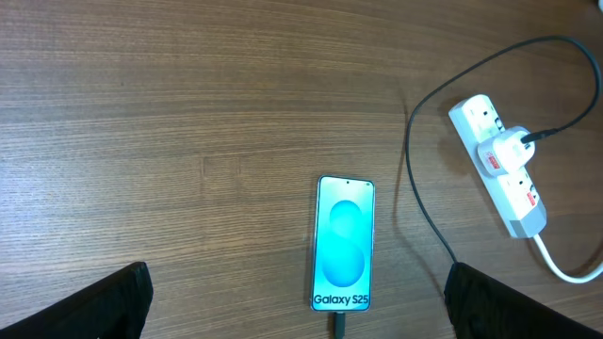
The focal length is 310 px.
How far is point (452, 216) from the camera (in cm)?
40.5
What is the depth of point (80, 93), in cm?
28.8
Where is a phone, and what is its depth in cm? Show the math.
Position in the image: (344, 231)
Endpoints: (340, 311), (346, 178)
Size in the image = sqrt((346 - 340)^2 + (311 - 178)^2) = 133 px
Physical size ≈ 14.5 cm
Depth = focal length * physical size / size in the image = 310 * 14.5 / 133 = 33.8 cm
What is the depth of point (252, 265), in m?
0.315
